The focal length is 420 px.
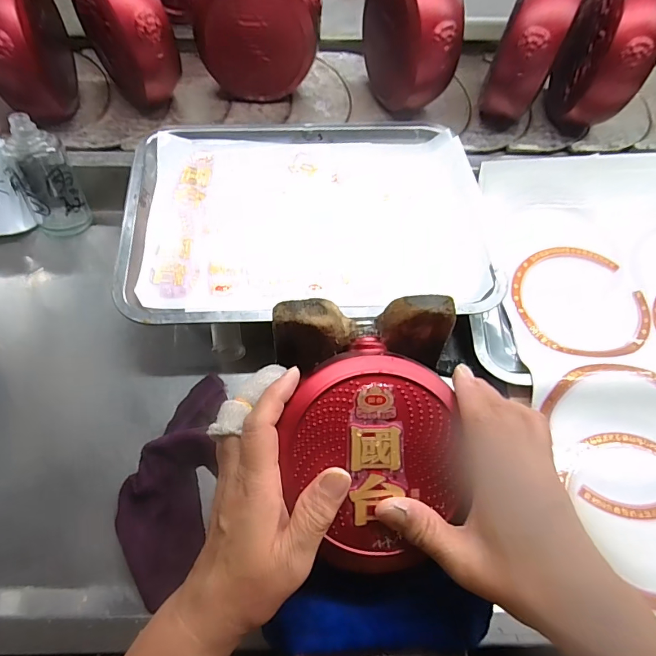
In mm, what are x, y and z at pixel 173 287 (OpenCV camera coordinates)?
(-144, -34, 384)

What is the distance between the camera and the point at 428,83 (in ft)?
1.68

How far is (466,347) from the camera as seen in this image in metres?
0.42

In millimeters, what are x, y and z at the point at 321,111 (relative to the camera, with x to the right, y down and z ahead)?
(-12, -266, 570)

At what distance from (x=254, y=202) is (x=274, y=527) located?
13.50 inches

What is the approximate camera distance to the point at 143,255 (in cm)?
39.4

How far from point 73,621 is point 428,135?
0.57 m

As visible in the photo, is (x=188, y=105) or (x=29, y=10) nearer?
(x=29, y=10)

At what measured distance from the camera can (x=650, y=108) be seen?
62.2cm

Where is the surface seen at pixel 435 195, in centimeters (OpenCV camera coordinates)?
(10.7, -13.1, 46.0)

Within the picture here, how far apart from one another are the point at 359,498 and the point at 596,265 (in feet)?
1.33

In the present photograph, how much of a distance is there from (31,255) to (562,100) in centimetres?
65.4

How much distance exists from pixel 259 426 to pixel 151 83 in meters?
0.45

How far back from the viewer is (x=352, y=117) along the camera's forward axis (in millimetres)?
576

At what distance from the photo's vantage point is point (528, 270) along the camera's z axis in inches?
19.16

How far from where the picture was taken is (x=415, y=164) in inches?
19.06

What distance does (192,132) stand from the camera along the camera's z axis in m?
0.49

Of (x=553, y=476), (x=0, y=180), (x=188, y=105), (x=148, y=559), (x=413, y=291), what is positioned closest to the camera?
(x=553, y=476)

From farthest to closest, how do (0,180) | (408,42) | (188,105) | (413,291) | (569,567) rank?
(188,105), (408,42), (0,180), (413,291), (569,567)

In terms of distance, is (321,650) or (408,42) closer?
(321,650)

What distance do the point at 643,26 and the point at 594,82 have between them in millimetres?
52

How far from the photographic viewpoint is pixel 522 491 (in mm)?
228

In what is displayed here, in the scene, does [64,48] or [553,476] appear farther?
[64,48]
